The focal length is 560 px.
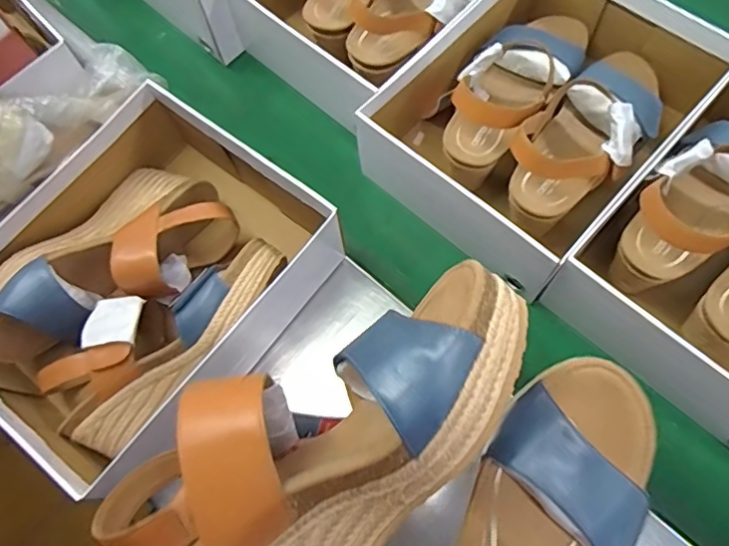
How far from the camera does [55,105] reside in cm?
52.9

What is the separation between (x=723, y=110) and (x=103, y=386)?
2.134 ft

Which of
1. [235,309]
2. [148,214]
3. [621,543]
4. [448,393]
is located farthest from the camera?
[148,214]

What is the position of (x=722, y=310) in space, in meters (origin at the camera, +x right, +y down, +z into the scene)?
(0.294, 0.031, 0.464)

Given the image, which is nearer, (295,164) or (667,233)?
(667,233)

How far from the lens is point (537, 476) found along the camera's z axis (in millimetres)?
301

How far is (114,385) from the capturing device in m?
0.469

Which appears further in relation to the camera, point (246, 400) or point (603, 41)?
point (603, 41)

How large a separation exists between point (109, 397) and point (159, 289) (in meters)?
0.101

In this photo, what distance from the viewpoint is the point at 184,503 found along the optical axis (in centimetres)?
25.2

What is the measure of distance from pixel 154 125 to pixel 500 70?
37.4 cm

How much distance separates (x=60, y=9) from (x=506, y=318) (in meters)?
0.787

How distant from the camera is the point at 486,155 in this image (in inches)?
20.93

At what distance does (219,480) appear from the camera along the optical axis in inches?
9.83

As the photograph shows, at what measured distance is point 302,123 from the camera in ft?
2.122

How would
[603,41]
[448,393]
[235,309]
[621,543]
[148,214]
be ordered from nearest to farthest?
[448,393], [621,543], [235,309], [148,214], [603,41]

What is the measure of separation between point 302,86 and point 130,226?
0.366m

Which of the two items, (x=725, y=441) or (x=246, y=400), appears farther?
(x=725, y=441)

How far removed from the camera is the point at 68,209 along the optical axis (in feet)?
1.752

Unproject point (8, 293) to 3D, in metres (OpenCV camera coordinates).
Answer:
(-0.306, 0.018, 0.471)

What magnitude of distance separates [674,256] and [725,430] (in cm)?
15.5

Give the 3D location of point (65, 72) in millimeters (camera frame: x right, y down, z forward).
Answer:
(-314, -211, 576)

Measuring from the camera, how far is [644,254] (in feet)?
1.602
